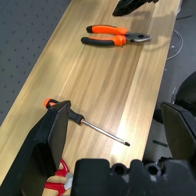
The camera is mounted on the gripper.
how far away is the spot at pixel (89, 29) from the camera in this shot
(in millimetres) Roughly is fine. Tell me briefly.
The depth is 383 mm.
From this vantage point, how far off is the spot at pixel (177, 148)? (in millimetres) Roughly is fine. Tell me briefly.
93 mm.
Let me know the depth of the slim screwdriver seen at (84, 122). (in millimetres) Roughly is fine. Tell me briefly.
Somewhere near 300 mm.
Determine whether the spot at pixel (4, 158) is positioned at a distance of less than 200 mm from the camera.
no
Find the distance between the spot at pixel (195, 81) and the camera. (in millimetres) Roughly is fine. Tell me briefly.
407 mm or so.
If I'm looking through this camera, how far away is the spot at pixel (21, 176)? (in millimetres) Roughly is fine. Tell me briefly.
Somewhere near 63 mm.
